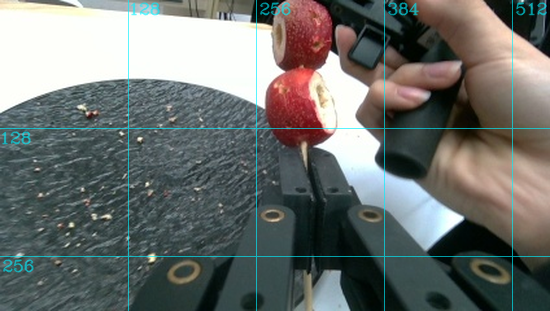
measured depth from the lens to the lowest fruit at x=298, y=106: 96 mm
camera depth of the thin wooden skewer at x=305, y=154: 105 mm
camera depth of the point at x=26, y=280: 110 mm
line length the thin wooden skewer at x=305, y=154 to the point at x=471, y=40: 85 mm
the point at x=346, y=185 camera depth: 81 mm
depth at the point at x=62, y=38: 293 mm
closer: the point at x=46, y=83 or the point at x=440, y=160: the point at x=440, y=160
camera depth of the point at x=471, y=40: 115 mm
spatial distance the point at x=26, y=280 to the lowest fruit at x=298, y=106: 125 mm
